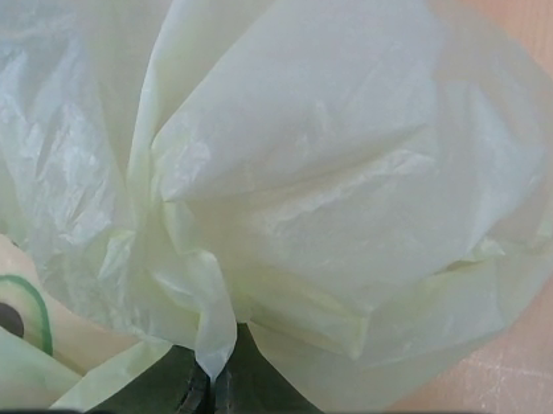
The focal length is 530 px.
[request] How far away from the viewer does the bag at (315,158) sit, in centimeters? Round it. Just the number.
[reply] 17
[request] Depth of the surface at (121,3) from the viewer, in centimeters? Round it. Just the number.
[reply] 18
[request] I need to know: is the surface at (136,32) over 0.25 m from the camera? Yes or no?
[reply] No
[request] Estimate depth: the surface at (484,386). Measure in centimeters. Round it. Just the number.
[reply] 18
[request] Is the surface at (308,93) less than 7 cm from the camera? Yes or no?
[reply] No
